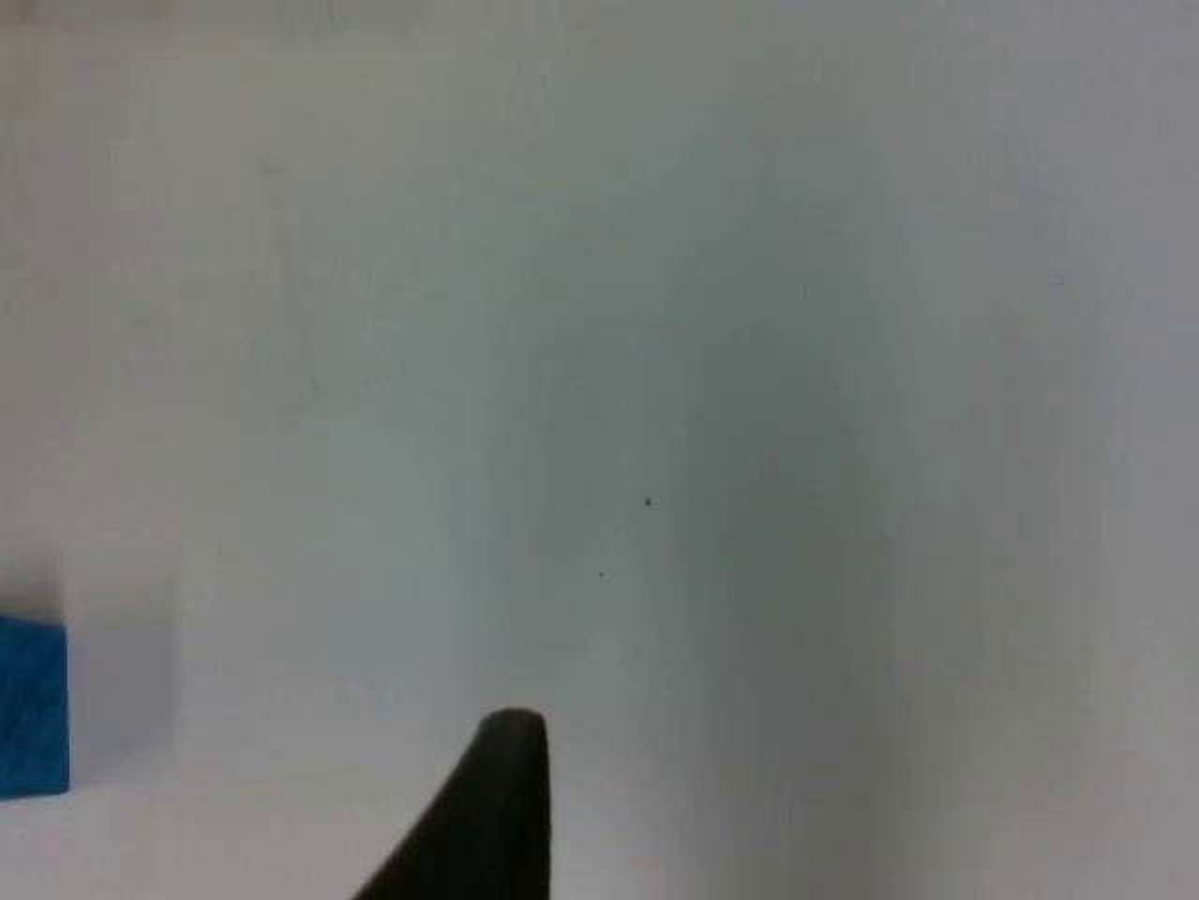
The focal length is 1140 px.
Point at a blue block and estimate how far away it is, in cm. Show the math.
Pixel: (32, 705)
Edge pixels: (34, 621), (34, 795)
Size in the image = 795 - 621 = 174 px
Real size ≈ 5.0 cm
Depth = focal length × real size / size in the image = 1140 × 5.0 / 174 = 32.8 cm
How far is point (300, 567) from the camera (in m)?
0.36
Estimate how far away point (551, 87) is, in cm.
38.9
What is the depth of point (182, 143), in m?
0.39
